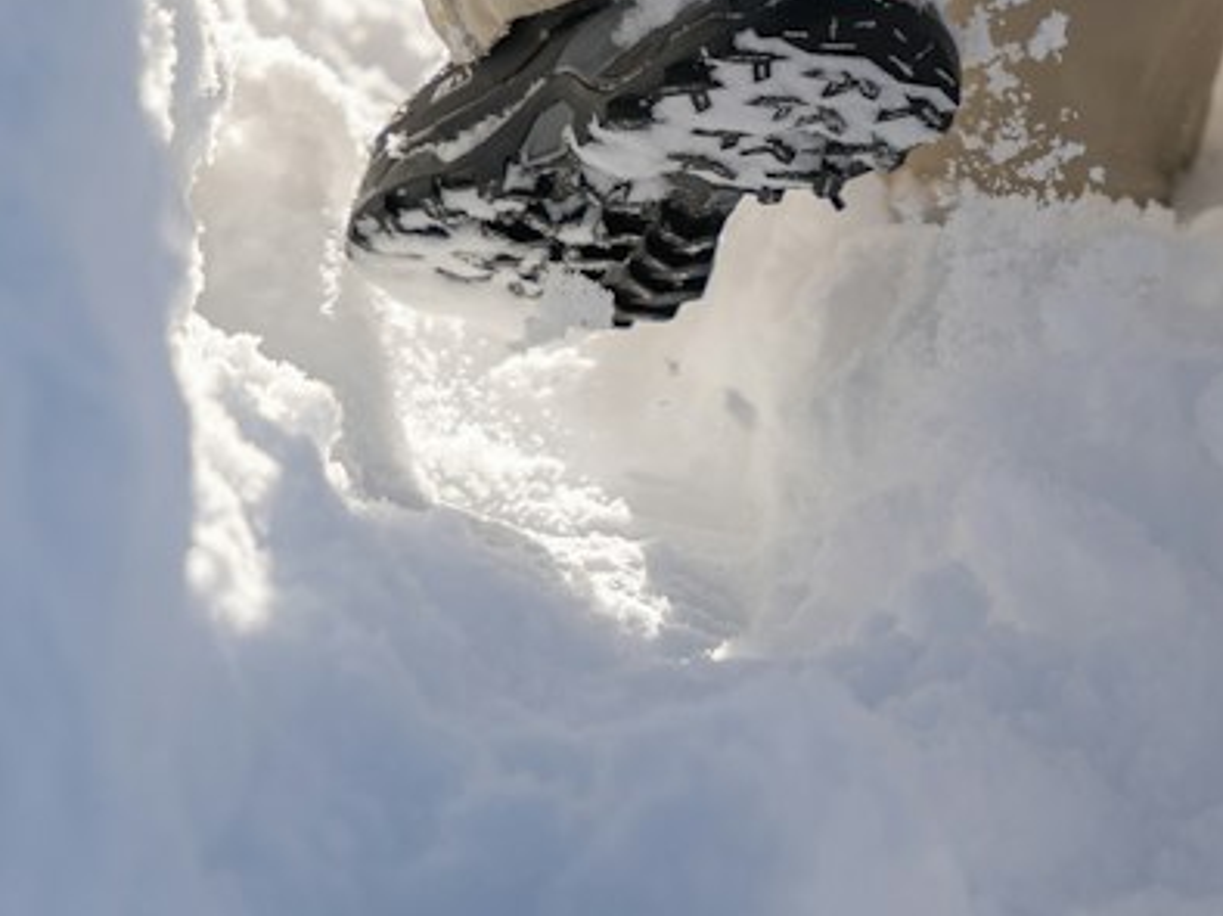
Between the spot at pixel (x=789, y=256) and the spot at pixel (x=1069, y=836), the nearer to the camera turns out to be the spot at pixel (x=1069, y=836).
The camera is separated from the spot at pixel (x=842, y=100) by 178 centimetres.
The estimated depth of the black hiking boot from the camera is 181 centimetres.
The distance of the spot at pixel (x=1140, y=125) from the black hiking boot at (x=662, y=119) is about 33 centimetres.
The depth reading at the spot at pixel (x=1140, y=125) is 205 centimetres.
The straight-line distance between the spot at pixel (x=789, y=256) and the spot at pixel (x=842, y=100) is 24 centimetres.
